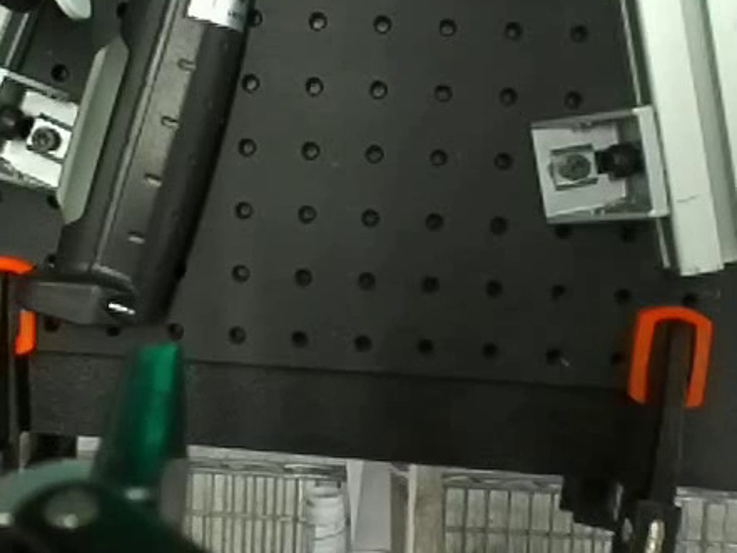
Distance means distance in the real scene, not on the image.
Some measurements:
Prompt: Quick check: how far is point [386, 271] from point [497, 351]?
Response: 0.055 metres.

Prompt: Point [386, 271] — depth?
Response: 0.491 metres.

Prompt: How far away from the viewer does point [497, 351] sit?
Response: 0.495 metres.

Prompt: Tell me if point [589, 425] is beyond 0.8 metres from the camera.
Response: No.

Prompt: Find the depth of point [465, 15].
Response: 0.478 metres.

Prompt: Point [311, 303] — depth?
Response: 0.492 metres.

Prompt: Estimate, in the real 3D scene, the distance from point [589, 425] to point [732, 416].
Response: 0.057 metres.

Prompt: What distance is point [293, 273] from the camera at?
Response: 0.491 metres.

